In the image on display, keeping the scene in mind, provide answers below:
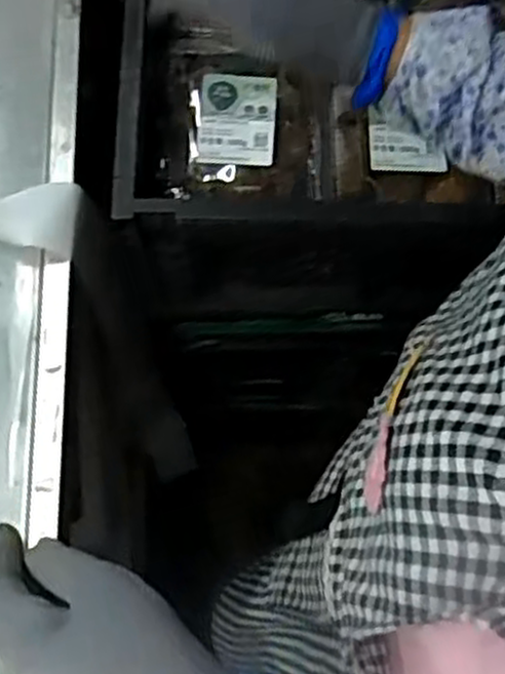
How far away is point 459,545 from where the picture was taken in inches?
10.49

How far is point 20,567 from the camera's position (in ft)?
1.412

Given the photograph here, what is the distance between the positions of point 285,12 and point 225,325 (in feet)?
1.185

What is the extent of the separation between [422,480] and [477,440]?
0.098ft

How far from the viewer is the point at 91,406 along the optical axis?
1.086m

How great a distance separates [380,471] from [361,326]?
468 millimetres

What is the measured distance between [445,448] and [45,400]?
1.198 feet

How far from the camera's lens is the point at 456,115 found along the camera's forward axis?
0.482m

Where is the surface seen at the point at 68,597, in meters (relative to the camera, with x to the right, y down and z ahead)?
(-0.090, 0.128, 0.409)

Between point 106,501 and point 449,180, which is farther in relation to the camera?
point 106,501

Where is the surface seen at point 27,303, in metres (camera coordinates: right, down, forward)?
(-0.173, -0.026, 0.632)

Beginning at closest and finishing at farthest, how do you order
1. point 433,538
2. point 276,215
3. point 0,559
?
point 433,538 → point 0,559 → point 276,215

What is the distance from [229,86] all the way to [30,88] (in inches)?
6.82

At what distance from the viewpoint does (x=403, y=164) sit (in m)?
0.648

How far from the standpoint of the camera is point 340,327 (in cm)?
78.9

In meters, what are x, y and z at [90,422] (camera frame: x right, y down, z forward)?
(-0.216, 0.114, 1.106)

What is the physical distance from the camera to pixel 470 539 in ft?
0.857

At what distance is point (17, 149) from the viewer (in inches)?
26.58

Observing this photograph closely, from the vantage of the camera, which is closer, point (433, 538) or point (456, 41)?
point (433, 538)

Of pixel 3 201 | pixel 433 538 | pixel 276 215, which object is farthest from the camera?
pixel 3 201

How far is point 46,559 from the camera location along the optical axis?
0.435m

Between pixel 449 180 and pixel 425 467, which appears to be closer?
pixel 425 467

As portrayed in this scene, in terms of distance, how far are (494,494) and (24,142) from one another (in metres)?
0.540
